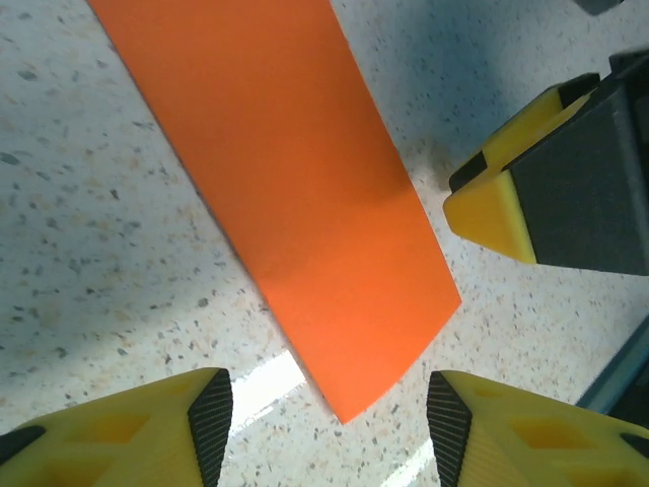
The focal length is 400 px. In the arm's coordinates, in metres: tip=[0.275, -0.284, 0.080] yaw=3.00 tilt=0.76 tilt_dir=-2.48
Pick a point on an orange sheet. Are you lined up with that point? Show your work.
Orange sheet: pixel (256, 91)
Going straight down, the gripper lands at: (231, 338)
Gap right in the image ≈ 0.007 m
Gap up in the image ≈ 0.098 m
Image right, in the arm's axes = (cos(yaw), sin(yaw)) = (cos(3.00), sin(3.00)) = (-0.990, 0.141)
Image up, in the arm's axes = (-sin(yaw), cos(yaw)) = (-0.141, -0.990)
Move = gap right * image right + gap up * image up = 0.007 * (-0.990, 0.141) + 0.098 * (-0.141, -0.990) = (-0.021, -0.096) m
New position = tip + move = (0.275, -0.284) + (-0.021, -0.096) = (0.254, -0.380) m
Distance to move = sqrt((-0.021)^2 + (-0.096)^2) = 0.098 m
Lined up (within 0.02 m)? 0.098 >= 0.02, so no
